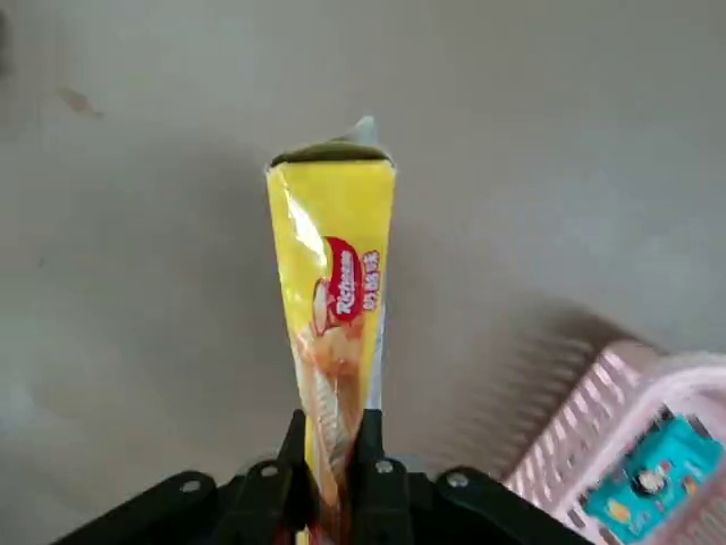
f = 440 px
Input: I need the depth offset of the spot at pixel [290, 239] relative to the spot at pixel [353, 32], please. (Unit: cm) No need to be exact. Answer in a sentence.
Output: My estimate is -34 centimetres.
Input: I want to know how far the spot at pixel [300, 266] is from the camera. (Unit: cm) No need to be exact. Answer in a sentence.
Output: I'd estimate 11 centimetres.
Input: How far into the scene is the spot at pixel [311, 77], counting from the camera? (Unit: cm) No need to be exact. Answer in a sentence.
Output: That's 46 centimetres.
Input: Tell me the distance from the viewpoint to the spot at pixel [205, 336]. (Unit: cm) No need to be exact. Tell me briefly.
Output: Looks like 52 centimetres.
